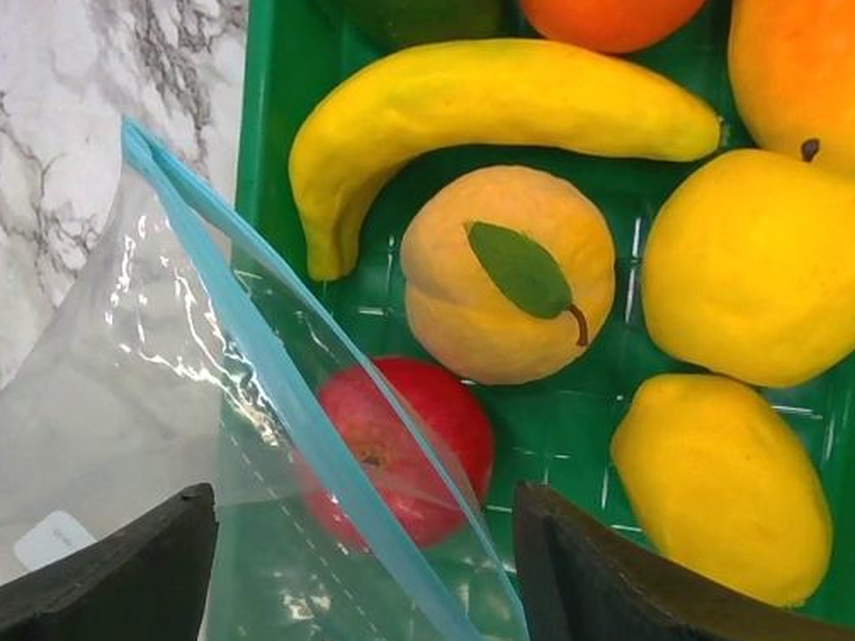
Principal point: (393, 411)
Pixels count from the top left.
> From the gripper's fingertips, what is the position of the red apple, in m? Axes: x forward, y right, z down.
[0.085, 0.024, -0.021]
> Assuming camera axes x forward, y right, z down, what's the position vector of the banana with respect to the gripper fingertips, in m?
[0.069, 0.041, -0.125]
